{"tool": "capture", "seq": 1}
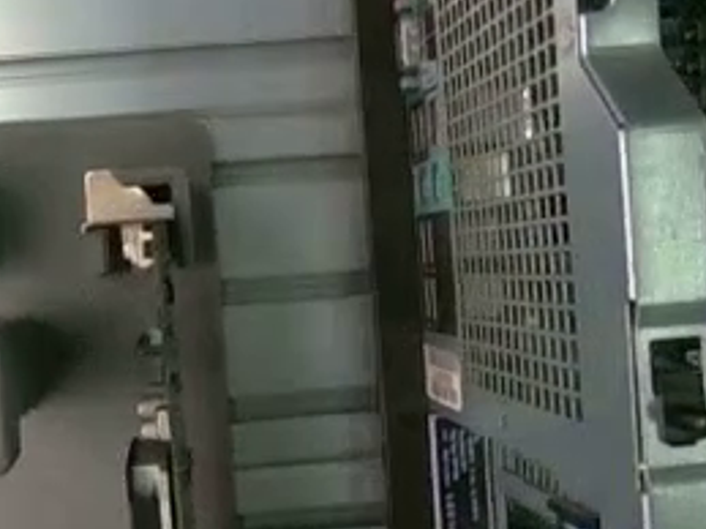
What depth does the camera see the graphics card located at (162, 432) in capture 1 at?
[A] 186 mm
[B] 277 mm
B

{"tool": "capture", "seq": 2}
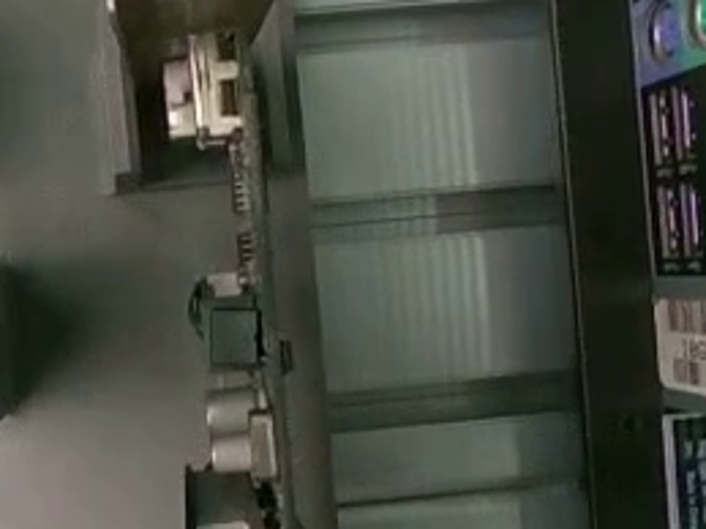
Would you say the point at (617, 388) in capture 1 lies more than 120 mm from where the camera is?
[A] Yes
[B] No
A

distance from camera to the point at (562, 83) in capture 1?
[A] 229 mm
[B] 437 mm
A

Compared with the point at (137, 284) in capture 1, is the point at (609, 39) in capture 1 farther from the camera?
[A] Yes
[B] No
B

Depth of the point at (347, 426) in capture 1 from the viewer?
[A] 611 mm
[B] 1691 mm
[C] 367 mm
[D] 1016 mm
C

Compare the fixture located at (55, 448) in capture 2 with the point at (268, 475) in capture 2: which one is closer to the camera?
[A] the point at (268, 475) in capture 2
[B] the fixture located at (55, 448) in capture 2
A

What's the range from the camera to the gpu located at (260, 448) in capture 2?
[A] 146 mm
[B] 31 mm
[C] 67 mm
A

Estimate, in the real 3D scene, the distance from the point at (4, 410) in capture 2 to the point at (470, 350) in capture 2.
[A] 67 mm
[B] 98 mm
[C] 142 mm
B

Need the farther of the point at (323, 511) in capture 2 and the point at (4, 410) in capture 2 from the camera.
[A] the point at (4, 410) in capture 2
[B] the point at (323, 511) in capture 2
B

